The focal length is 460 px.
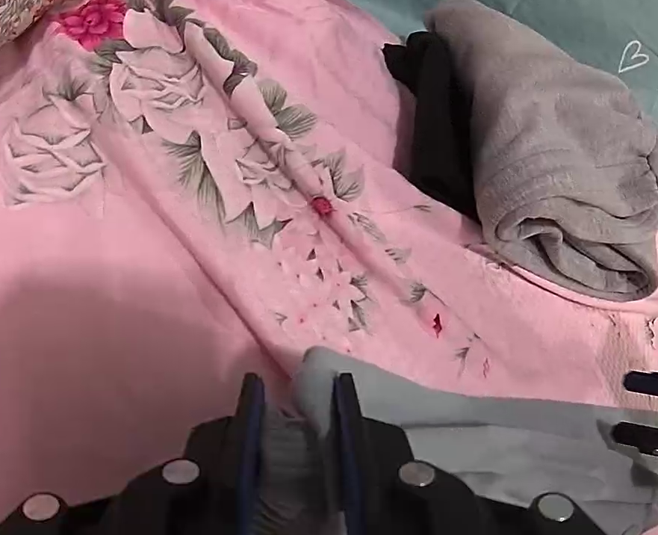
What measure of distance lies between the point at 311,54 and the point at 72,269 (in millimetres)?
236

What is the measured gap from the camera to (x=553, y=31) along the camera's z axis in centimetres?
41.9

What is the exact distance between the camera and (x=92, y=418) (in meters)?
0.141

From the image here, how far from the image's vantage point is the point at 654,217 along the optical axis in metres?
0.327

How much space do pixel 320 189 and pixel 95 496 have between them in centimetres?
18.3

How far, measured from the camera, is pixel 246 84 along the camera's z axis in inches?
10.02

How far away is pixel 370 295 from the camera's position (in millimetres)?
239

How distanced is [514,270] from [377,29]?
24.9 centimetres

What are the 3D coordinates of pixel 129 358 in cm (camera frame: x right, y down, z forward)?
(-7.5, 3.5, 16.1)

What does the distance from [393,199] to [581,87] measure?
0.201 m

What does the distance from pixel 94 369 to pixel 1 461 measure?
0.051m

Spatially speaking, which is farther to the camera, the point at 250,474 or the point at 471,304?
the point at 471,304

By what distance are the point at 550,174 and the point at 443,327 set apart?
11.5 cm

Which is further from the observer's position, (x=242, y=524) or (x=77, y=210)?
(x=77, y=210)

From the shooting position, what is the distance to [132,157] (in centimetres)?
20.2

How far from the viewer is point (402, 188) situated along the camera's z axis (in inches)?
11.12

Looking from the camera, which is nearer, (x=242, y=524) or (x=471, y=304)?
(x=242, y=524)

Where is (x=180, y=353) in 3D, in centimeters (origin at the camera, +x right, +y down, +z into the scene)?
(-5.8, 3.4, 17.3)

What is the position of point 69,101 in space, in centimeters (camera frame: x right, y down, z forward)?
(-13.5, -8.8, 20.2)

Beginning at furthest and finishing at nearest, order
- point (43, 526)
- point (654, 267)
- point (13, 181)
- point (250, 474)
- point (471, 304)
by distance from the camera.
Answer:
point (654, 267) > point (471, 304) > point (13, 181) > point (250, 474) > point (43, 526)

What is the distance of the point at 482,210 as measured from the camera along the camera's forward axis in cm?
27.6

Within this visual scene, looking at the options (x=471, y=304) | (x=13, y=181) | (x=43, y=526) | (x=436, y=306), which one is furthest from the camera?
(x=471, y=304)

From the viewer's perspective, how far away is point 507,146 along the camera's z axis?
263 millimetres
